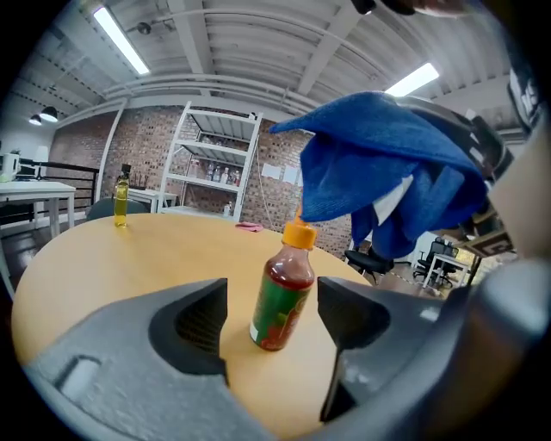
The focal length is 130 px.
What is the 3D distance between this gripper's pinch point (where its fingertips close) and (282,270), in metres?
0.006

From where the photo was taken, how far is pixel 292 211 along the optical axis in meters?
2.224

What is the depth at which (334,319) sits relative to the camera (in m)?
0.068

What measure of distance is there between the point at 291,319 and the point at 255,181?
2.084 meters

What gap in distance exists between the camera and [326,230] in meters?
2.410

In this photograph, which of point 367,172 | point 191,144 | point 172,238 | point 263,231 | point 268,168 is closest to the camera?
point 367,172

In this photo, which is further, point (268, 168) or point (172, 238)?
point (268, 168)

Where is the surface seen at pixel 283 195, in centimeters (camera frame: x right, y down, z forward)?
(14.5, -35.7, 216.3)

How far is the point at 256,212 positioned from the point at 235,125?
1.331m

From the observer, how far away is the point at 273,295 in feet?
0.363

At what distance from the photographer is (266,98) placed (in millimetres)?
1639

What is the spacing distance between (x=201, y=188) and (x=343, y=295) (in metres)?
2.252

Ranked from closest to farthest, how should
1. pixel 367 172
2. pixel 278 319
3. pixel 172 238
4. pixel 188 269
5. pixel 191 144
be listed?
pixel 367 172 < pixel 278 319 < pixel 188 269 < pixel 172 238 < pixel 191 144

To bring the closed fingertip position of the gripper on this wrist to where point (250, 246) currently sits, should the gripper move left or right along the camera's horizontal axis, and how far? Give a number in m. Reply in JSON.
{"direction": "left", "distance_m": 0.100}

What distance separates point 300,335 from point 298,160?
2332mm

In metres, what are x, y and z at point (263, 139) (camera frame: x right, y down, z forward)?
(-0.202, -1.310, 1.983)

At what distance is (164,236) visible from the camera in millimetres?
340

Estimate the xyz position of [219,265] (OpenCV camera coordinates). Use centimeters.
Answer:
(-13.6, 11.9, 29.0)

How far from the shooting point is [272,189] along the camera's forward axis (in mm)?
2115

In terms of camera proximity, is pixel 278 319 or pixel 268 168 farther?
pixel 268 168

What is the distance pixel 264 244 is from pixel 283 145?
2034 millimetres

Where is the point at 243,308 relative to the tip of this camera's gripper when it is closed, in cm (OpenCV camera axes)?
(-5.9, 9.3, 6.8)

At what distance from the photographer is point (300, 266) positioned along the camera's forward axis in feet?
0.386

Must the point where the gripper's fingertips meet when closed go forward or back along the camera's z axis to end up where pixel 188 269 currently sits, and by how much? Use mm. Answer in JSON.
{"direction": "forward", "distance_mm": 126}

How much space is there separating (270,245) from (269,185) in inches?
66.13

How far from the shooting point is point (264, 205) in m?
2.126
